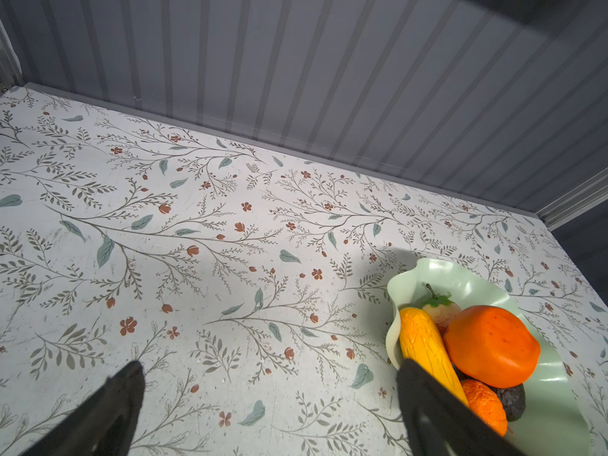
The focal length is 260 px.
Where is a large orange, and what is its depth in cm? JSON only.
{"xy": [494, 349], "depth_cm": 24.5}
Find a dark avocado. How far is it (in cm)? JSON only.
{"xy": [511, 396], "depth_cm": 28.0}
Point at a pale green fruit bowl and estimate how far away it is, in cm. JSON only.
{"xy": [549, 431], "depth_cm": 26.7}
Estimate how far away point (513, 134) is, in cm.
50.5
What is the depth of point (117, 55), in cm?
42.5
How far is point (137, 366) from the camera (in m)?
0.092
